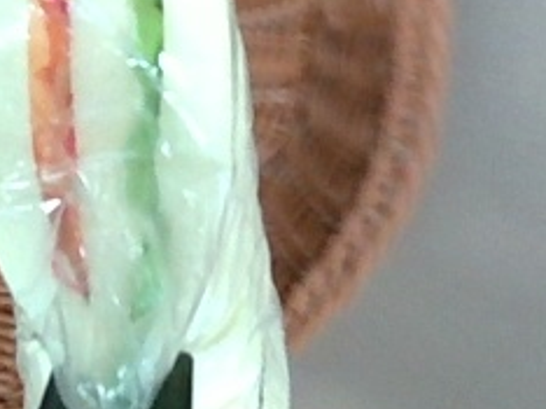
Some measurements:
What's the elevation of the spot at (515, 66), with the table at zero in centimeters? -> 0.0
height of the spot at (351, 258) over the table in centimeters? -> 5.3
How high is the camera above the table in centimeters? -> 31.2
